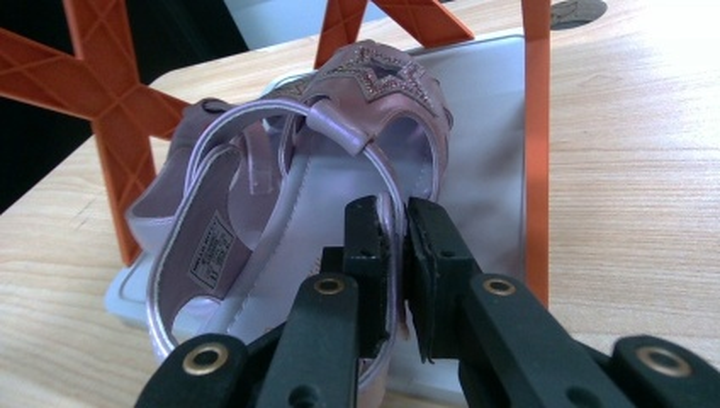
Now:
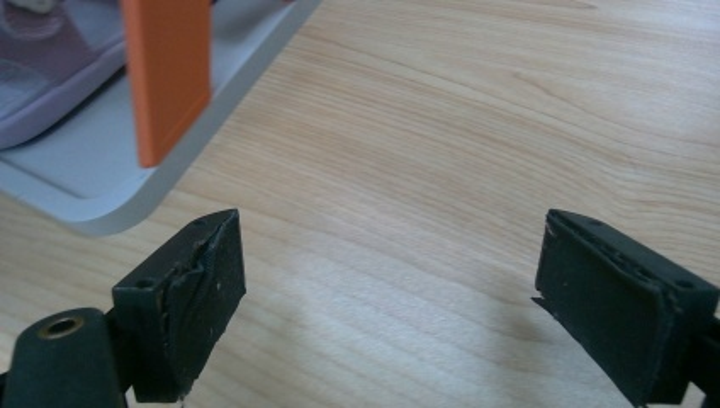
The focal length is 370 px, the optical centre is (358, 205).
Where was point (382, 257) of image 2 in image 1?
out of view
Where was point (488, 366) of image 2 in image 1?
out of view
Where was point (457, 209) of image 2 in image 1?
out of view
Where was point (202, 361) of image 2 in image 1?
on the gripper
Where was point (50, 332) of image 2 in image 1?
on the gripper
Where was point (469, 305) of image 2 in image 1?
out of view
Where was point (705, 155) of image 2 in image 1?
out of view
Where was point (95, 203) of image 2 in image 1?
hidden
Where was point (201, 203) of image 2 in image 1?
[600, 340]
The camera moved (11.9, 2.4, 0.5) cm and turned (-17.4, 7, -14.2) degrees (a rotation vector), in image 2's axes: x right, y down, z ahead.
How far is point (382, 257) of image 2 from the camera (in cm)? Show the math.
Match in image 1: out of view, so can't triangulate
Depth by eye ≈ 12.5 cm
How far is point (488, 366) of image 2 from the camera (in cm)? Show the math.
Match in image 1: out of view, so can't triangulate
Depth by eye ≈ 10.6 cm
